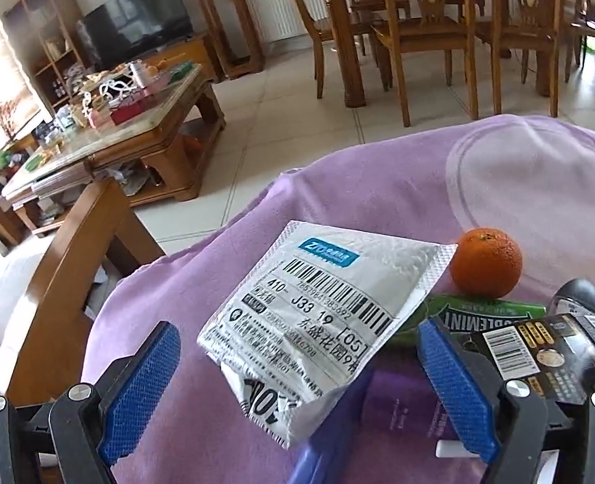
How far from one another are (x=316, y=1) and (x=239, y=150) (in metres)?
1.933

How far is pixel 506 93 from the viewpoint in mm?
1575

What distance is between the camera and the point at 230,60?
2698 millimetres

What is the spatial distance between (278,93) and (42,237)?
194.4 cm

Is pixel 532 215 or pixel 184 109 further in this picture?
pixel 184 109

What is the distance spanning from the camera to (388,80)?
1.808 m

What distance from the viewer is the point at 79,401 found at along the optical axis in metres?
0.063

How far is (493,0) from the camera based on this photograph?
3.309 ft

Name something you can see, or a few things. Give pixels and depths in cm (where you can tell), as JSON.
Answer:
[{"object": "torn grey mailing bag", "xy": [320, 328], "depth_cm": 11.2}, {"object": "clear glass lid", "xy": [543, 198]}, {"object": "purple bottle", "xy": [401, 406], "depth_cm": 10.8}, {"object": "blue case", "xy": [312, 478], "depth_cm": 10.4}]

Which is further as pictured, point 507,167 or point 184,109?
point 184,109

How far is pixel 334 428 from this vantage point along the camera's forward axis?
0.110 metres

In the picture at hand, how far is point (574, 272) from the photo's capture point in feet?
0.451

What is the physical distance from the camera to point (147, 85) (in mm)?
1503

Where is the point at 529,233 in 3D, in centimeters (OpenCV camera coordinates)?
(13.7, -0.4, 16.2)

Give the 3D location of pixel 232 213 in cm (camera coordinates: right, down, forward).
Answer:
(-27.4, -12.0, 138.5)

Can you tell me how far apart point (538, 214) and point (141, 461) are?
26.7 centimetres

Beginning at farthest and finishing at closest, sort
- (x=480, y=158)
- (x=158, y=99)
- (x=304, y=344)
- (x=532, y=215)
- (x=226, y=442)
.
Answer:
(x=158, y=99) → (x=480, y=158) → (x=532, y=215) → (x=226, y=442) → (x=304, y=344)

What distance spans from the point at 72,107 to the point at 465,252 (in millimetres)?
2241
